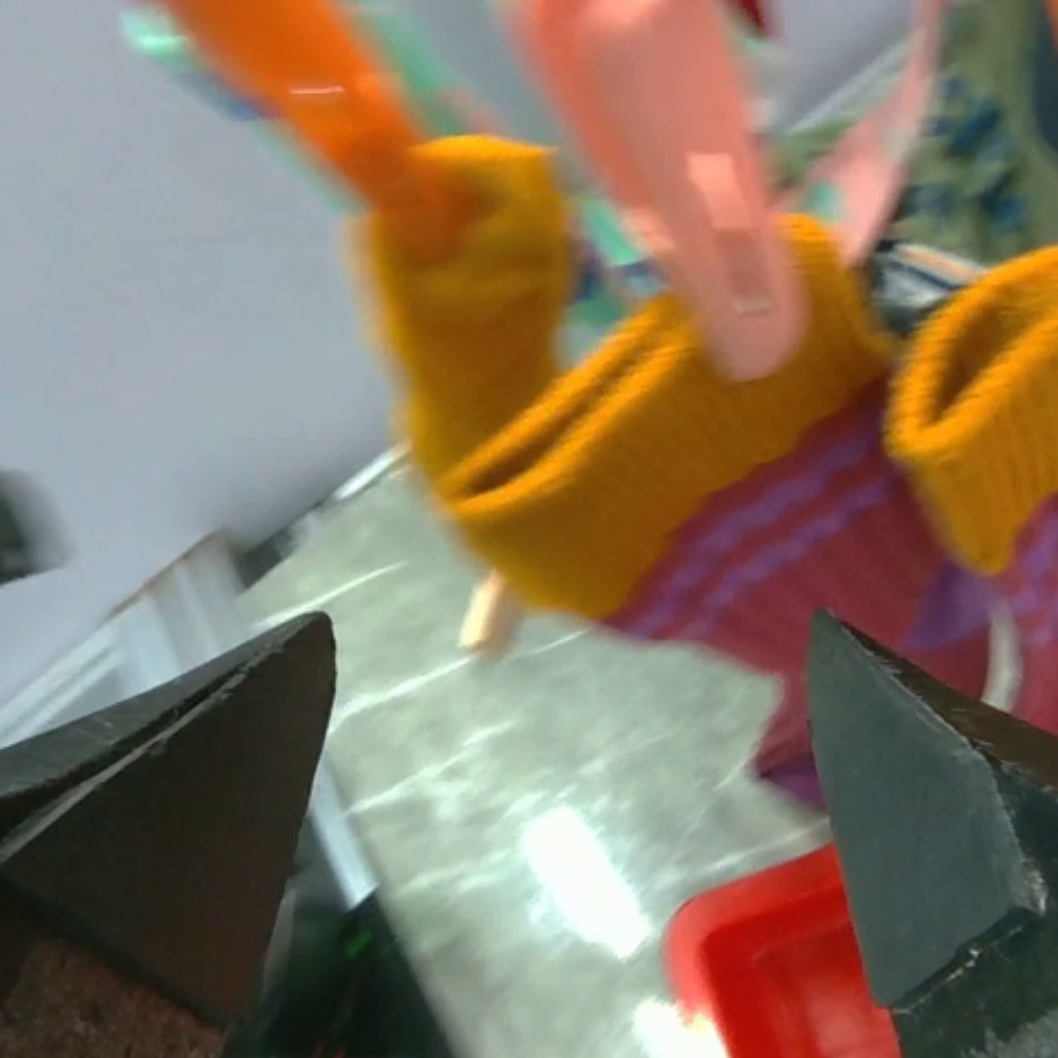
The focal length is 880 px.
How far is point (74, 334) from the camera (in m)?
0.46
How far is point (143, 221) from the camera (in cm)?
43.7
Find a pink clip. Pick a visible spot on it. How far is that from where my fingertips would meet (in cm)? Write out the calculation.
Where the fingertips would meet: pixel (563, 637), depth ≈ 14.9 cm
Pink clip: pixel (639, 72), depth ≈ 9.1 cm
Ahead = object depth − fingertip depth = 9.1 − 14.9 = -5.8 cm
Right of the fingertips ≈ 1.0 cm
Down from the fingertips ≈ -6.6 cm
Distance = √(ahead² + right² + down²) = √((-5.8)² + 1.0² + (-6.6)²) = 8.8 cm
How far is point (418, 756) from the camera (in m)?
0.47
